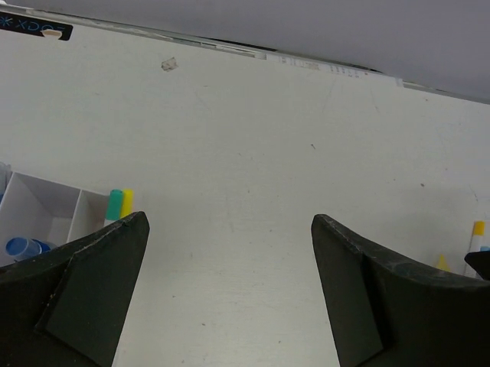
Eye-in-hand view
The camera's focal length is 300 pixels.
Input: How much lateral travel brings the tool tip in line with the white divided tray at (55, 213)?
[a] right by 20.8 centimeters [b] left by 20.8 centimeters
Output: b
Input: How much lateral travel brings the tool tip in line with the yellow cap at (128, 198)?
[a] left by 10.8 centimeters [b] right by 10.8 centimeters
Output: a
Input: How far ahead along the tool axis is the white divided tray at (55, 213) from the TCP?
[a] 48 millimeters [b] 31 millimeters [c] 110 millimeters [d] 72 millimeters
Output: c
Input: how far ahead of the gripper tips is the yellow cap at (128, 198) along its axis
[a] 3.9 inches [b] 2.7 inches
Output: a
